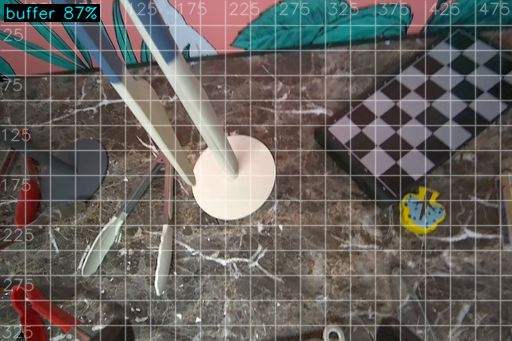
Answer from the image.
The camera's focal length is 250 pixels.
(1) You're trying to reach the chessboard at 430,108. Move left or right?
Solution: right
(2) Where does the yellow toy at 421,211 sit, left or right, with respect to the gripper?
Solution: right
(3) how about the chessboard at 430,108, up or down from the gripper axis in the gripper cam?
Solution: up
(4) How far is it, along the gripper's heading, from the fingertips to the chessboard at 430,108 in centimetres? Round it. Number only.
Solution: 30
